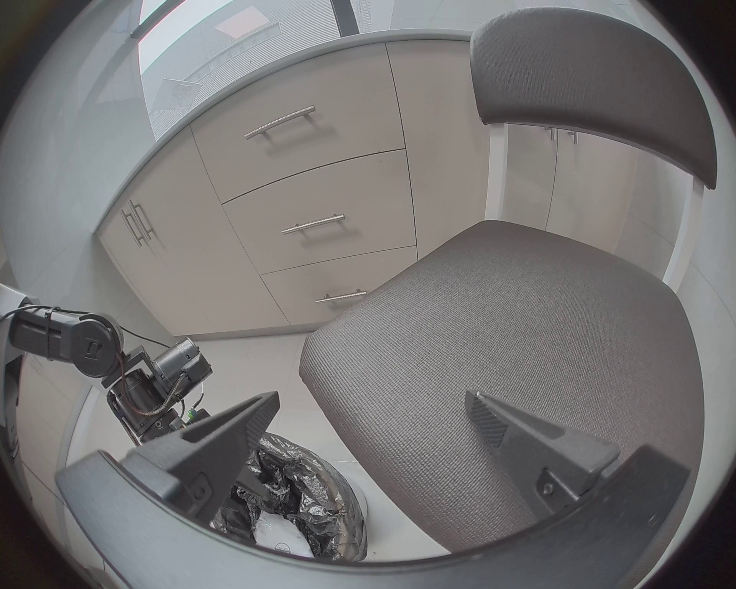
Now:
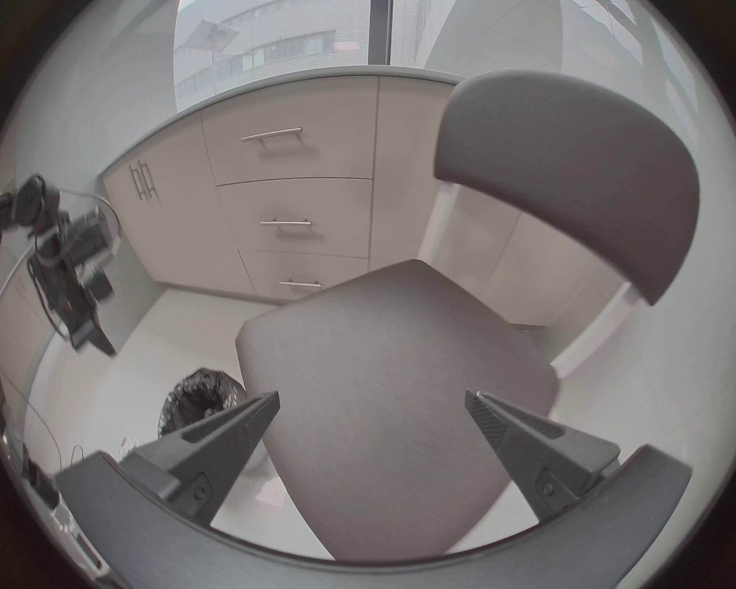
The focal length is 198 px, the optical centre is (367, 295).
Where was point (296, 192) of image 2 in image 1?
[318, 185]
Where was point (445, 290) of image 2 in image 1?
[542, 236]
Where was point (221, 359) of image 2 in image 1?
hidden
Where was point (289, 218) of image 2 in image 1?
[314, 219]
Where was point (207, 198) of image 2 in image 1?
[213, 222]
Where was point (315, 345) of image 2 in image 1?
[454, 334]
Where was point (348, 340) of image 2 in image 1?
[496, 312]
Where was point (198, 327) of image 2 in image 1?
[231, 375]
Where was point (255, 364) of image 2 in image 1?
[363, 400]
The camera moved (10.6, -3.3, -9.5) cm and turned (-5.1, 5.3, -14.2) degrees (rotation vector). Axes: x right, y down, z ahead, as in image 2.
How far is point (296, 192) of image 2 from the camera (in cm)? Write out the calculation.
Same point in image 1: (318, 185)
Lens distortion: too large to triangulate
Depth ≈ 45.0 cm
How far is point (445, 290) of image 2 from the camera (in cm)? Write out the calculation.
Same point in image 1: (542, 236)
Lens distortion: too large to triangulate
Depth ≈ 32.9 cm
